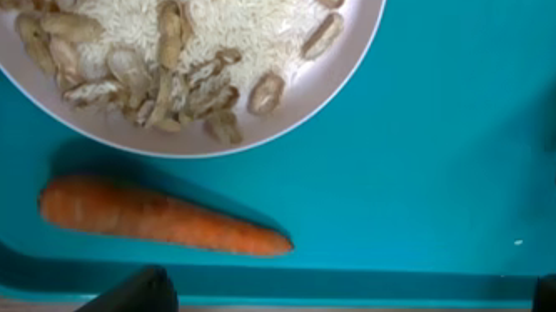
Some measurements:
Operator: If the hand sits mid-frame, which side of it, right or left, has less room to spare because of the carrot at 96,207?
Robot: left
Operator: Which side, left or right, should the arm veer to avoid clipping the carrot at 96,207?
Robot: right
